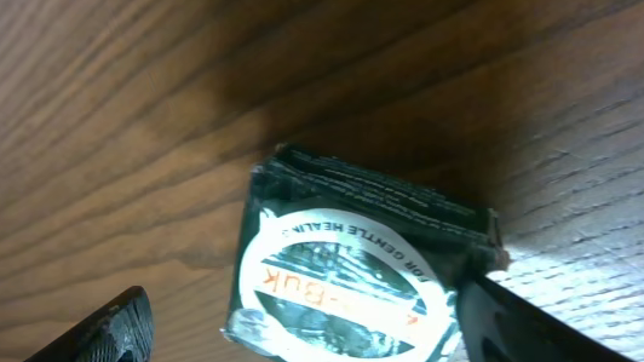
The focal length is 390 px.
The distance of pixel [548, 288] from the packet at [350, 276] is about 2.2 inches.
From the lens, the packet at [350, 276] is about 4.0 inches away.
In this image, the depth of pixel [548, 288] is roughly 4.4 inches.
